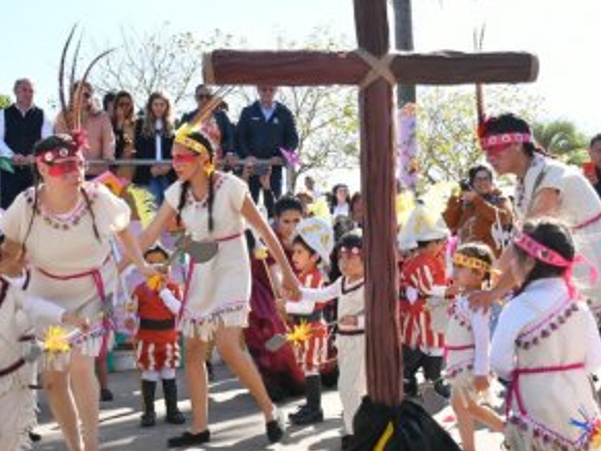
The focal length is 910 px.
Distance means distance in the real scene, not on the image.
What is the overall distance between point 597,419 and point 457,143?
32.5 metres

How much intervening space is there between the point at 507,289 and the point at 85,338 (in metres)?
2.42

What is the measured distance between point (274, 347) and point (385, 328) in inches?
70.5

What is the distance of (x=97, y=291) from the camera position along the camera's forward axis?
5387 mm

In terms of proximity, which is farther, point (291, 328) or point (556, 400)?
point (291, 328)

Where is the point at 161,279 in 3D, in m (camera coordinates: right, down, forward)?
(-0.87, 0.33, 5.77)

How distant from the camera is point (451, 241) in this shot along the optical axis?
24.8 ft

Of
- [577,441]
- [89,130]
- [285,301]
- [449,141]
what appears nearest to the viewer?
[577,441]

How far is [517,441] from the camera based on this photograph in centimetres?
364

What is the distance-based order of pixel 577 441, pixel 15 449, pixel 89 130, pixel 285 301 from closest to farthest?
pixel 577 441 → pixel 15 449 → pixel 285 301 → pixel 89 130

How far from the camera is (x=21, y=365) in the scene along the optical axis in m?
5.19

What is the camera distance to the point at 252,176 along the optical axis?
1055cm

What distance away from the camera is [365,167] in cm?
377

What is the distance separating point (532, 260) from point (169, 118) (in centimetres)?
693

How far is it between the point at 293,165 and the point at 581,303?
689cm

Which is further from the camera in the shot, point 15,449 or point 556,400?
point 15,449

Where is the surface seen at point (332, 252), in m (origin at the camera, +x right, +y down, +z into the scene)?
(0.31, 0.26, 8.80)

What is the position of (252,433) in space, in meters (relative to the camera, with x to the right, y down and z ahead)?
(-0.33, 1.43, 6.36)

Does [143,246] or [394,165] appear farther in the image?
[143,246]

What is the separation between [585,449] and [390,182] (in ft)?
4.31

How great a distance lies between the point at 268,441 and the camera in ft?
19.8

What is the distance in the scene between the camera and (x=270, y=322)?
7.92m

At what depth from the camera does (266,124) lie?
10528mm
